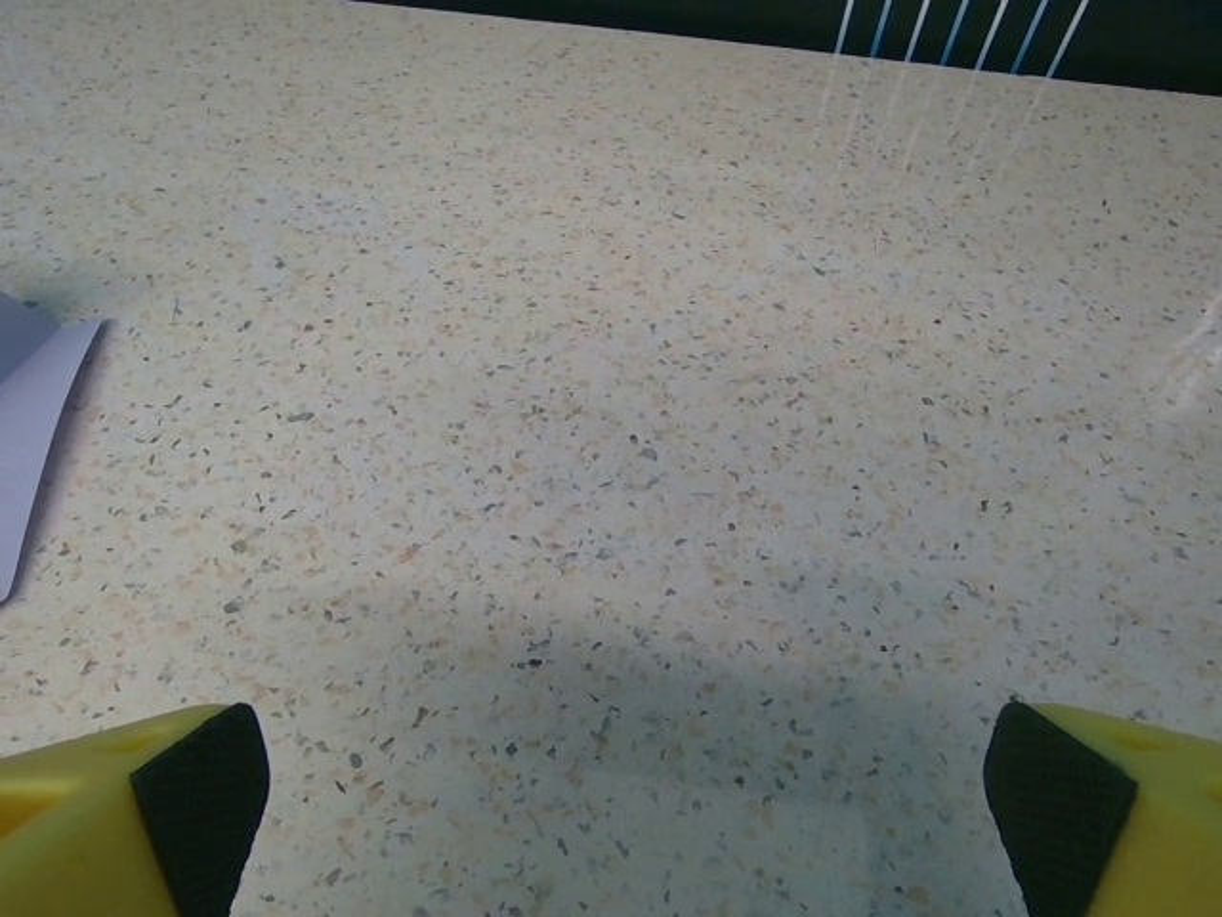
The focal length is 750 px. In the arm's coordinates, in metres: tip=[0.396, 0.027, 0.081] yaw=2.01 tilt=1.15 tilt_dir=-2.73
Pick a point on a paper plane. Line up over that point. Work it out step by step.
Paper plane: at (29, 423)
Where the gripper would land: (603, 869)
Gap right in the image ≈ -0.164 m
Gap up in the image ≈ 0.111 m
Image right, in the arm's axes = (cos(yaw), sin(yaw)) = (cos(2.01), sin(2.01)) = (-0.425, 0.905)
Image up, in the arm's axes = (-sin(yaw), cos(yaw)) = (-0.905, -0.425)
Move = gap right × image right + gap up × image up = -0.164 × (-0.425, 0.905) + 0.111 × (-0.905, -0.425) = (-0.031, -0.196) m
New position = tip + move = (0.396, 0.027) + (-0.031, -0.196) = (0.365, -0.169) m
Distance to move = √((-0.031)² + (-0.196)²) = 0.198 m
Lined up before moving (within 0.02 m)? 0.198 ≥ 0.02, so no
